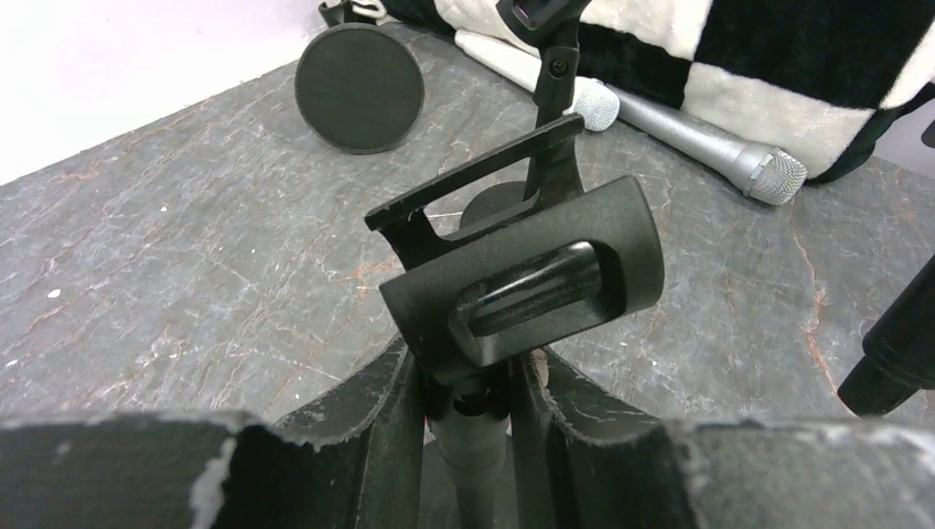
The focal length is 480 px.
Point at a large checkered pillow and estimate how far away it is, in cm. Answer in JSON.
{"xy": [799, 72], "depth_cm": 37.8}
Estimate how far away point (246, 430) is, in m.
0.034
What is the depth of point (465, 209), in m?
0.399
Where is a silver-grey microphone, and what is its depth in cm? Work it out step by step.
Location: (754, 164)
Endpoints: (619, 115), (801, 186)
Span in the image = sqrt((801 - 619)**2 + (186 - 115)**2) = 195 px
Real span ~ 18.5 cm
Depth = focal length * real span / span in the image = 480 * 18.5 / 195 = 45.5 cm
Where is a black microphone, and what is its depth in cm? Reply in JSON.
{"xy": [894, 369], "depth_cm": 19.9}
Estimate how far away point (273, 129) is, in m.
0.474
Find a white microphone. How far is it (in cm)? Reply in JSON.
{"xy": [595, 104], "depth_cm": 47.4}
